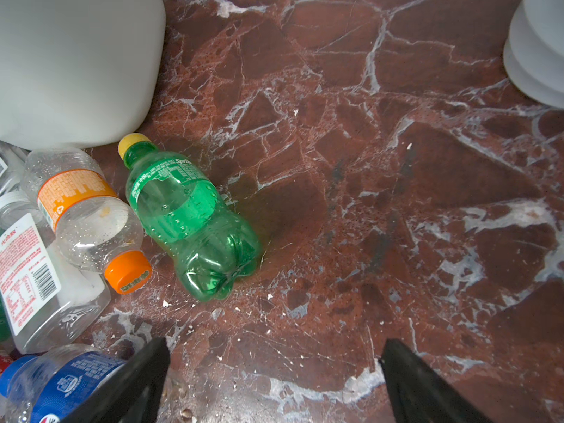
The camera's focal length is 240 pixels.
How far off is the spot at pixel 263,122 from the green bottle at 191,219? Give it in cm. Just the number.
12.1

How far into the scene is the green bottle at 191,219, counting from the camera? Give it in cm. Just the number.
16.1

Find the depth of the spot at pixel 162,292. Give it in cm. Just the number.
21.4

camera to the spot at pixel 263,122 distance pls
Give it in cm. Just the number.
23.3

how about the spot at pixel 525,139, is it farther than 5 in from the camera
Yes.

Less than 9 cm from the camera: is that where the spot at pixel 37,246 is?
No.

